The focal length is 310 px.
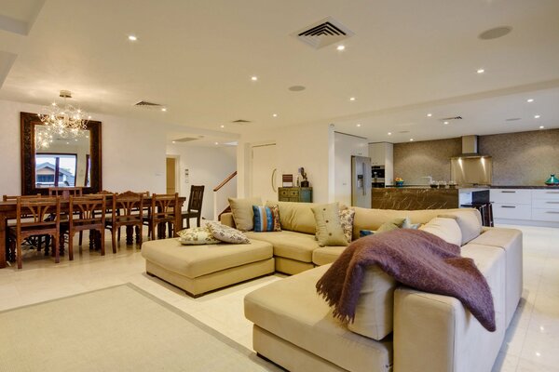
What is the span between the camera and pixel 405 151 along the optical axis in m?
9.96

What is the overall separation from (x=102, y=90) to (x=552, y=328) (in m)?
5.85

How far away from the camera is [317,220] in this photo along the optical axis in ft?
11.1

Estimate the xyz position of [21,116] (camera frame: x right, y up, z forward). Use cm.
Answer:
(-454, 122, 543)

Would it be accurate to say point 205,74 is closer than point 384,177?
Yes

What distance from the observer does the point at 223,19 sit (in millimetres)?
2674

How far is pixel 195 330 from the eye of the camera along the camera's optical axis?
2248 mm

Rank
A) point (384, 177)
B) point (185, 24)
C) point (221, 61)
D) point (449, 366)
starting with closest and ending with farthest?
1. point (449, 366)
2. point (185, 24)
3. point (221, 61)
4. point (384, 177)

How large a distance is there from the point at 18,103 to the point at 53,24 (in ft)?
12.1

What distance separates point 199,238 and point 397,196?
4.02m

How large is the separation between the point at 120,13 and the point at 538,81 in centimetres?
529

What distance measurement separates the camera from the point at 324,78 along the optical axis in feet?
13.6

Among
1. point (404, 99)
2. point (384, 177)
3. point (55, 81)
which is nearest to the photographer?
point (55, 81)

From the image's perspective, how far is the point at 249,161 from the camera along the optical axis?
8.77m

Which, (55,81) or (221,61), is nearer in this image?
(221,61)

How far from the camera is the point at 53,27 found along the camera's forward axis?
9.20 feet

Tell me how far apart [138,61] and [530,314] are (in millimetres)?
4572

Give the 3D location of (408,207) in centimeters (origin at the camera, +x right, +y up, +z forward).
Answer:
(243, -41, 580)

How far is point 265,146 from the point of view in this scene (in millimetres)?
8383

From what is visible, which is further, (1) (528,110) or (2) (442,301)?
(1) (528,110)

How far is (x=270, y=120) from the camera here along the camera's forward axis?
694 centimetres

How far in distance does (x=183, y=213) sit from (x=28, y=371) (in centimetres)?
392

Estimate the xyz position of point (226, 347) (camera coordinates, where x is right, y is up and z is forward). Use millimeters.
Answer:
(-349, -1072, 2039)
